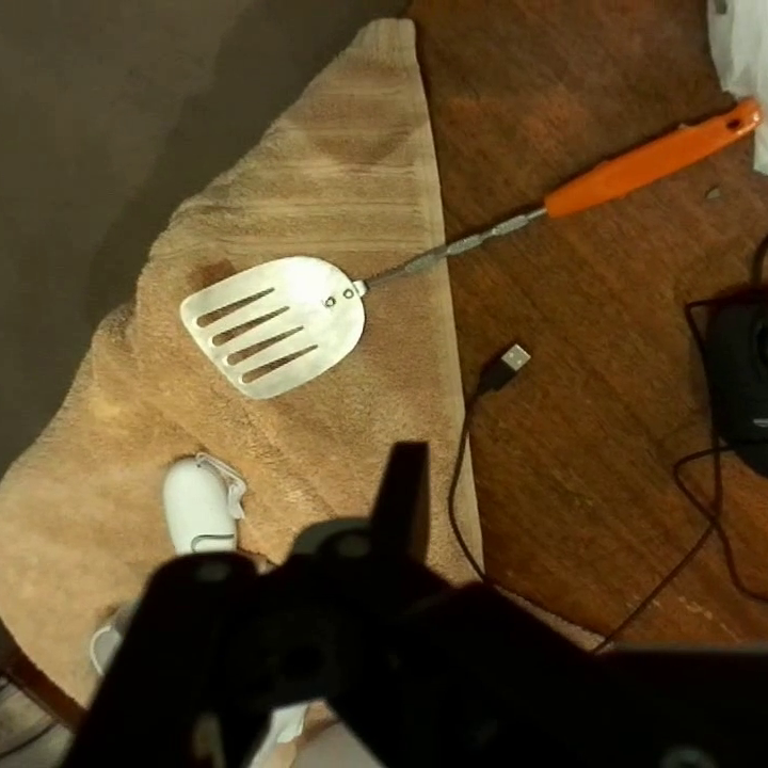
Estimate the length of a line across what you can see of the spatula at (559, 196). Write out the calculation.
Physical span ≈ 32.2 cm
Edges: (207, 357), (757, 107)
Span in pixels = √((757 - 207)² + (357 - 107)²) = 604 px
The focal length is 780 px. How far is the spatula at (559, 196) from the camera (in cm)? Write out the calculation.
Depth = focal length × physical span / span in pixels = 780 × 32.2 / 604 = 41.6 cm
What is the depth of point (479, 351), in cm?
43.9
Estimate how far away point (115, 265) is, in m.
1.331
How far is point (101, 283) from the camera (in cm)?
134.9
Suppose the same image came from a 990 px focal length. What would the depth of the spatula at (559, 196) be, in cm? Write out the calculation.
Depth = focal length × physical span / span in pixels = 990 × 32.2 / 604 = 52.8 cm
